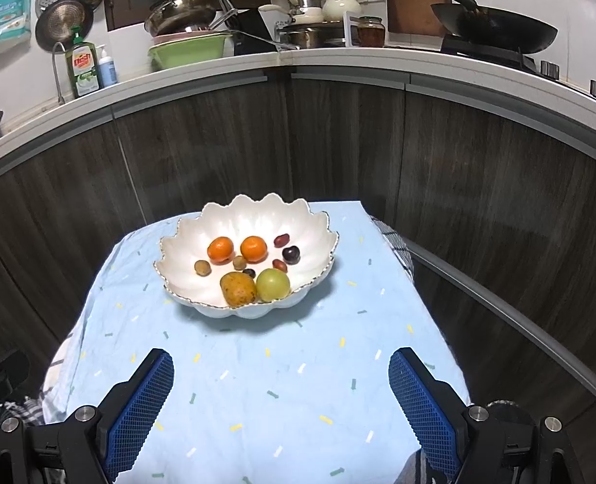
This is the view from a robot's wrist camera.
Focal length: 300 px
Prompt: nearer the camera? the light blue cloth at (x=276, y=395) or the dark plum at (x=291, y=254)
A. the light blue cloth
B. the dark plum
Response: A

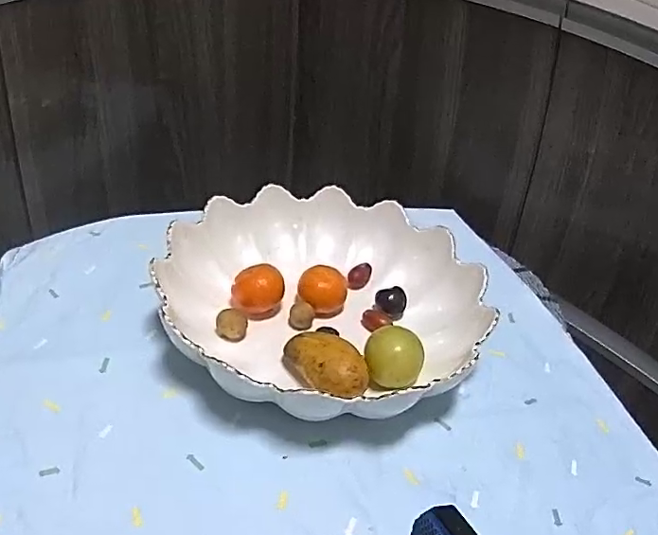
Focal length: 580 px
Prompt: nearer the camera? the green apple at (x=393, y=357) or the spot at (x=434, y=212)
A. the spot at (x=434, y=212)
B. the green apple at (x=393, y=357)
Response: B

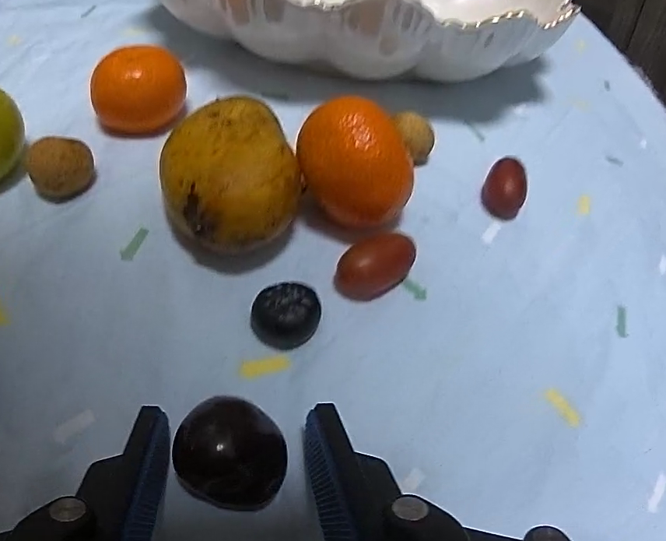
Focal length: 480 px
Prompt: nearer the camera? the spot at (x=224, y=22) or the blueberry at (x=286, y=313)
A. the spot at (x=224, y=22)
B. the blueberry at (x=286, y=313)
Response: B

